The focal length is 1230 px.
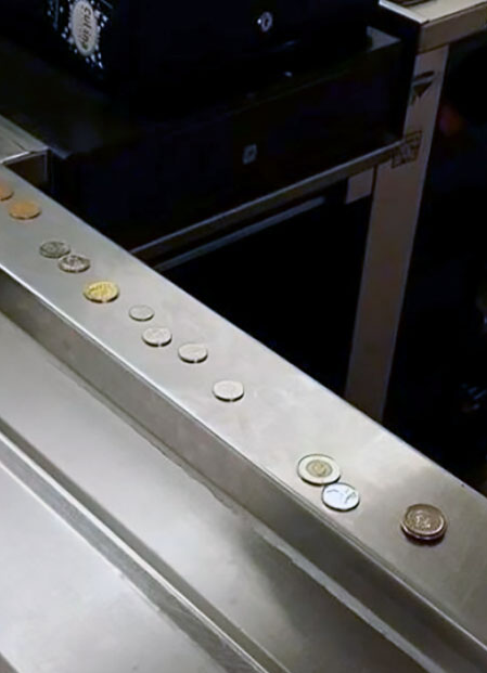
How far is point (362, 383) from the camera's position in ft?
5.68

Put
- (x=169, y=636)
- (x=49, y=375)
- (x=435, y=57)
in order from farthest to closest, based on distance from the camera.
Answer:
(x=435, y=57)
(x=49, y=375)
(x=169, y=636)

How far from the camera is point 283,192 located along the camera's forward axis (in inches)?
53.6

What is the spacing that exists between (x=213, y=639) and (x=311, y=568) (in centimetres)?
8

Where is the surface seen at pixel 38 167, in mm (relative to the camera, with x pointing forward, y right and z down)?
(1138, -191, -158)

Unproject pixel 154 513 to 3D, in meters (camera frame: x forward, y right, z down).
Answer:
(0.83, -0.06, 0.12)

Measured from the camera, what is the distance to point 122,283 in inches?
37.8

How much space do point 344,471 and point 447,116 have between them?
2.84 feet

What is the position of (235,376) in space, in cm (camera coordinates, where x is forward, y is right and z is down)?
(87, -1, 3)

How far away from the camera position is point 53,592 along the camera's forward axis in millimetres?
783

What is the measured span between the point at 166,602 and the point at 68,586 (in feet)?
0.21

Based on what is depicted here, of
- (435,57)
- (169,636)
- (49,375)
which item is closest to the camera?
(169,636)

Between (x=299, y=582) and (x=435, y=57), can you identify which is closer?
(x=299, y=582)

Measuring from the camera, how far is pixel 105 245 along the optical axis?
3.28 feet

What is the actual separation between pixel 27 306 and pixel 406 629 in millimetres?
397

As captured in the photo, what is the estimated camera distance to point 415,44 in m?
1.42

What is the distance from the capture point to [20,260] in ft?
3.20

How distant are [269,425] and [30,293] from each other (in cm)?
24

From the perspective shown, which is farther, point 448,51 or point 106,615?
point 448,51

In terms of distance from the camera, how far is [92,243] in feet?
3.30

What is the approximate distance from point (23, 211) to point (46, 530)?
0.32 meters

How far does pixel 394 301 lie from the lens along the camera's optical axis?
168 cm

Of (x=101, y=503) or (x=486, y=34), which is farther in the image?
(x=486, y=34)
